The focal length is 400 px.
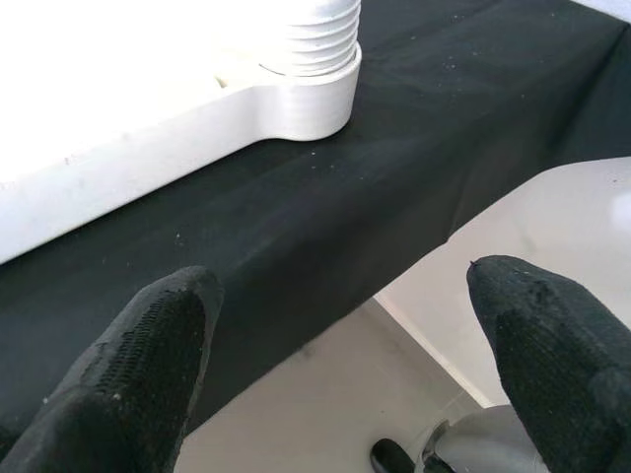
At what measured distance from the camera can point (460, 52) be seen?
306 mm

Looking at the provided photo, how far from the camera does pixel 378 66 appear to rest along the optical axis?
29.3 centimetres

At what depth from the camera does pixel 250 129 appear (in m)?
0.22

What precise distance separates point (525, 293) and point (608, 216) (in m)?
0.45

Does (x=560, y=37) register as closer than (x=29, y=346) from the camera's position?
No

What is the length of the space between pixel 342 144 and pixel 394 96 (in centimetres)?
6.3

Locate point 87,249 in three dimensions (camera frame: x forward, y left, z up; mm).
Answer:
(187, 110, -6)

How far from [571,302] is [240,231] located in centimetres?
15.2

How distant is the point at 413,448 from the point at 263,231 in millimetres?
789

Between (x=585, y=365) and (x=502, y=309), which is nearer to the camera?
(x=585, y=365)

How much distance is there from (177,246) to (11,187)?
0.07 m

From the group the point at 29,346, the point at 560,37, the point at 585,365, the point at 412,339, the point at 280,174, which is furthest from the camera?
the point at 412,339

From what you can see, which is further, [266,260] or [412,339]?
[412,339]

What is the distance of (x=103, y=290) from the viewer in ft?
0.58

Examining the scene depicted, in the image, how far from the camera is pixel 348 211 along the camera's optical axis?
0.720 ft

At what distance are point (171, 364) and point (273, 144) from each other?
0.18 metres

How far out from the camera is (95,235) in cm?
19.2

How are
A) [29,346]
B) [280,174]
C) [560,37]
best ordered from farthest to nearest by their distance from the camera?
1. [560,37]
2. [280,174]
3. [29,346]

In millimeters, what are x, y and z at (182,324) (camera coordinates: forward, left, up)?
(78, 27, -17)

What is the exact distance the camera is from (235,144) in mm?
221

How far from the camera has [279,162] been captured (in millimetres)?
225

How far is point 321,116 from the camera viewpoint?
0.732ft

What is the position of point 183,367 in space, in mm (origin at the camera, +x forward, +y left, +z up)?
(77, 26, -25)
